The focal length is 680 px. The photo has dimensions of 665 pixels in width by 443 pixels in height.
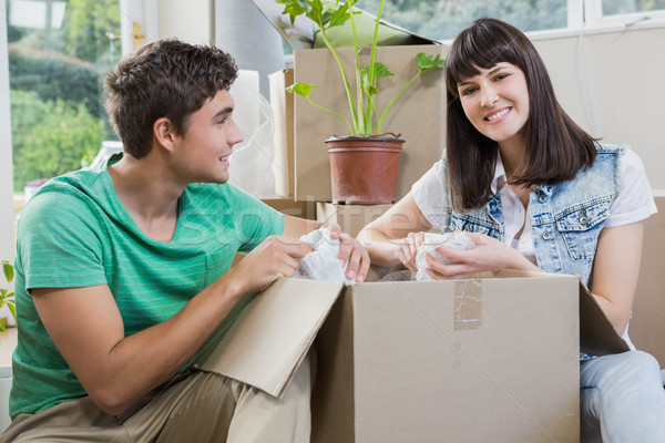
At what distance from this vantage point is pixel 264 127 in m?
2.06

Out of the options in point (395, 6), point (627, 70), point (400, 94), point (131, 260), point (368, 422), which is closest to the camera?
point (368, 422)

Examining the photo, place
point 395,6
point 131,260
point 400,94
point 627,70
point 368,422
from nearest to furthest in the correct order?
point 368,422 → point 131,260 → point 400,94 → point 627,70 → point 395,6

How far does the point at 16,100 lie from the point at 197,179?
190 cm

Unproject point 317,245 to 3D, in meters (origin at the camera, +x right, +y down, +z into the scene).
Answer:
(-0.02, 0.04, 1.01)

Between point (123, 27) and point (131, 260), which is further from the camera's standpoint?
point (123, 27)

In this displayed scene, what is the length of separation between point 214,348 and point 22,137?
2.11 metres

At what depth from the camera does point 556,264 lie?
3.77 feet

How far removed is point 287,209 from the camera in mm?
1885

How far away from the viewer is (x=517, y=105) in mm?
1201

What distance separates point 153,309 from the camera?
1055 millimetres

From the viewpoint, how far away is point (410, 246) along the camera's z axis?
41.9 inches

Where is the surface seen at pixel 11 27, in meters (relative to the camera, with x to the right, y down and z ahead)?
(-1.23, -0.75, 2.62)

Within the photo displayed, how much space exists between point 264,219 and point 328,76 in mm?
614

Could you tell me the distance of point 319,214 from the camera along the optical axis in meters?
1.83

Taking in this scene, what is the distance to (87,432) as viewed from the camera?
957mm

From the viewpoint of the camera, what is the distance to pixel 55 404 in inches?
39.9

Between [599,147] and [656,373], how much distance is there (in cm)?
44

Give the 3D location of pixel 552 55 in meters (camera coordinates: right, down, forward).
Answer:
(0.73, -0.55, 2.27)

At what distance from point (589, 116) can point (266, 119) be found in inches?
41.0

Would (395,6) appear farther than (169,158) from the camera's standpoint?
Yes

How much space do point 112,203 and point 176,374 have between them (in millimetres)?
280

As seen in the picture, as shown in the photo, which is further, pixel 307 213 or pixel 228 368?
pixel 307 213
